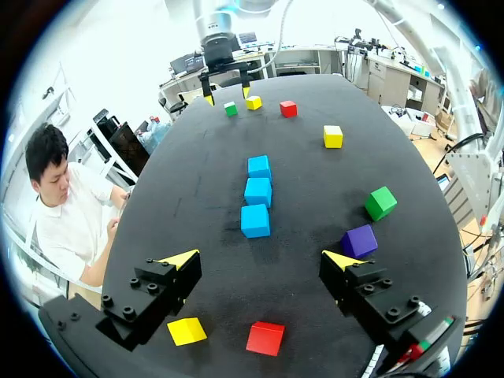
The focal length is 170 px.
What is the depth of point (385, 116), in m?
0.311
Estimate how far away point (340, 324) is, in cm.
12.0
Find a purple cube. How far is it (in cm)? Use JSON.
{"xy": [359, 243], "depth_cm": 14.5}
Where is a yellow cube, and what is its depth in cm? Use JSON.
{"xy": [333, 135], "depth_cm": 25.2}
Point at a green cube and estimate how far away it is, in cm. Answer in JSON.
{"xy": [380, 202], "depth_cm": 16.3}
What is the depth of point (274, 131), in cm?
33.7
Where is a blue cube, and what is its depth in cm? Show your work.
Position in the image: (254, 216)
Opposite edges: (241, 222), (268, 219)
Span in the image = √((268 − 241)² + (222 − 219)²) = 27 px
Actual span ≈ 3.2 cm
Distance from the camera = focal length × actual span / span in the image = 170 × 3.2 / 27 = 20.1 cm
